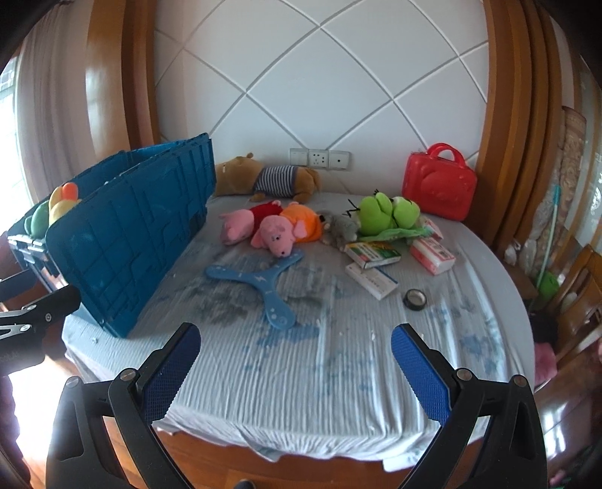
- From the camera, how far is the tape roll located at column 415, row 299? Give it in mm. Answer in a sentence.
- From the viewpoint of this photo, the tape roll located at column 415, row 299 is 476 millimetres away.
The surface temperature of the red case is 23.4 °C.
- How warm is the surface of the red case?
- The red case's surface is at 23.4 °C.
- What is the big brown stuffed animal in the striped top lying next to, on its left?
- A blue plastic crate
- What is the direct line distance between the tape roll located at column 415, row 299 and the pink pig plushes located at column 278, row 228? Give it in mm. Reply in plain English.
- Straight-line distance, the tape roll located at column 415, row 299 to the pink pig plushes located at column 278, row 228: 377 millimetres.
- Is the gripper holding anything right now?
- No, nothing
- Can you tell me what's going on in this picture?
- Robot grippers reach toward a cloth-covered table holding plush toys, small boxes, a roll of tape and a red case, with a big blue crate at the left.
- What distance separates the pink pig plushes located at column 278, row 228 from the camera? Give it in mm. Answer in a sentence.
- The range from the camera to the pink pig plushes located at column 278, row 228 is 585 millimetres.
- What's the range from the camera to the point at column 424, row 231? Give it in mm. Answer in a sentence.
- The z-distance from the camera to the point at column 424, row 231 is 605 millimetres.
